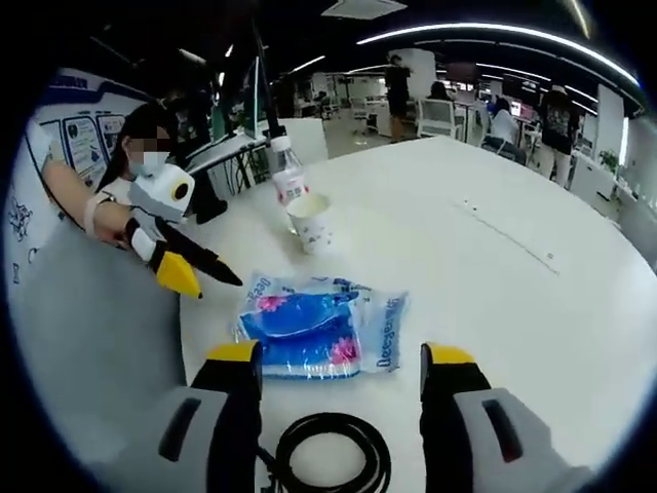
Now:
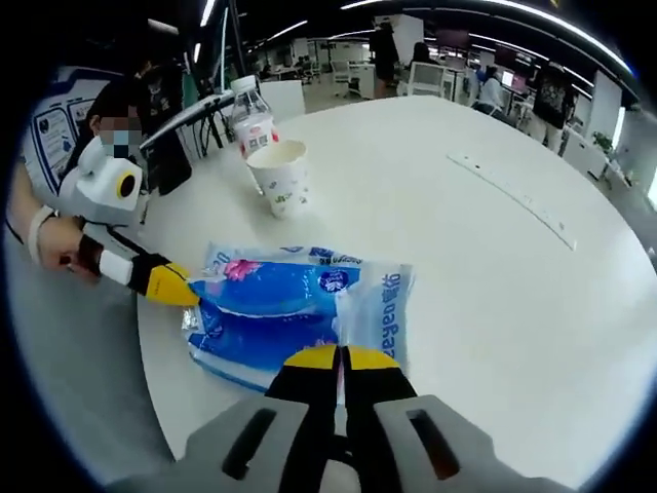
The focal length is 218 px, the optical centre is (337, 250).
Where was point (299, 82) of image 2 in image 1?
[319, 120]
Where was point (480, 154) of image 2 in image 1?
[480, 197]
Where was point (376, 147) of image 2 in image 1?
[388, 195]
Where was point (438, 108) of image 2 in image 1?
[448, 151]
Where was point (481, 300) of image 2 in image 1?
[464, 319]
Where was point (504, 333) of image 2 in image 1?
[483, 344]
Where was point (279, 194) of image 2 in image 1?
[310, 236]
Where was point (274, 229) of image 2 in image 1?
[306, 262]
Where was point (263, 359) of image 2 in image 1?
[298, 353]
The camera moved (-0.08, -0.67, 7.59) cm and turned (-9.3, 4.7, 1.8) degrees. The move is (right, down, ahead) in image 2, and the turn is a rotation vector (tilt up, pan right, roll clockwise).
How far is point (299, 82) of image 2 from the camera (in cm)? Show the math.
In image 1: (319, 120)
Lens distortion: too large to triangulate
Estimated depth ≈ 152.3 cm
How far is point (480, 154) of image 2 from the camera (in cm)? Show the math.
In image 1: (480, 197)
Lens distortion: too large to triangulate
Estimated depth ≈ 36.4 cm
